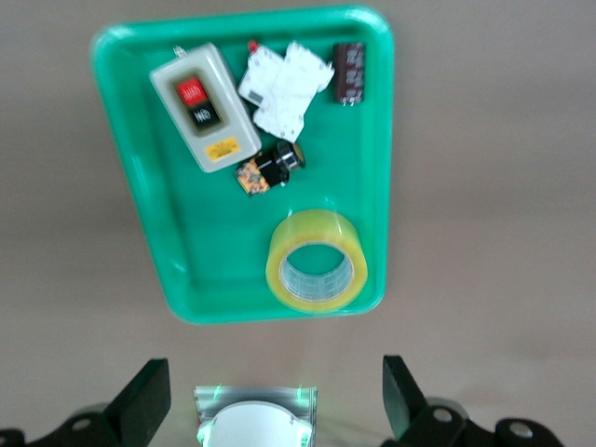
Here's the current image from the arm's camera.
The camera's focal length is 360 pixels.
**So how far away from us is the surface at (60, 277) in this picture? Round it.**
Looks like 45 cm.

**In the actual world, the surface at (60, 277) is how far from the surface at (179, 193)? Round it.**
About 21 cm apart.

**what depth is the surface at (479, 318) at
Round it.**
It's about 50 cm away.

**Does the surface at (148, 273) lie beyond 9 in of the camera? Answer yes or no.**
Yes.

